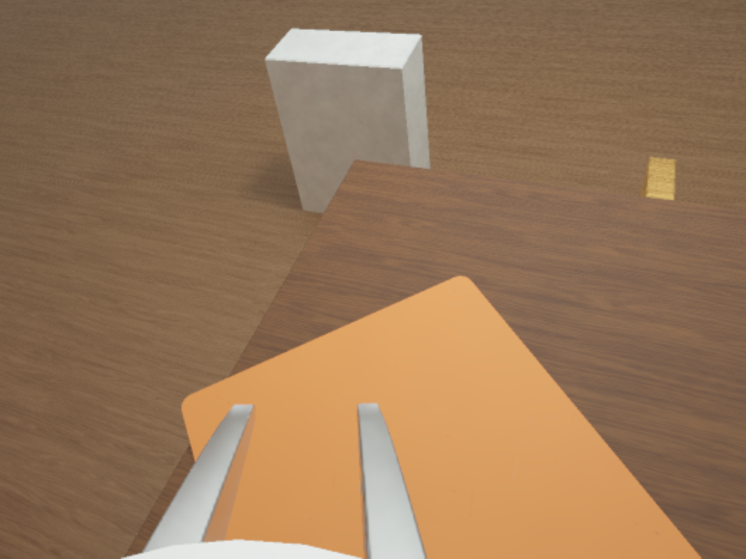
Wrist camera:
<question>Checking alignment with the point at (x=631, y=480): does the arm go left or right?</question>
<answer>right</answer>
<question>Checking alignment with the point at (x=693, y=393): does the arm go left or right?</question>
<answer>right</answer>
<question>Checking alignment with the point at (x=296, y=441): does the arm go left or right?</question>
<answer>left</answer>
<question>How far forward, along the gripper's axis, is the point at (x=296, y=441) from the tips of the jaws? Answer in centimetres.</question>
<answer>32.6</answer>
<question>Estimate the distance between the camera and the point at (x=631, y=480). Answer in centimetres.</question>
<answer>45.0</answer>
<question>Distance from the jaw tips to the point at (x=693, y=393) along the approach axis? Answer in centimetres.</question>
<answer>31.5</answer>
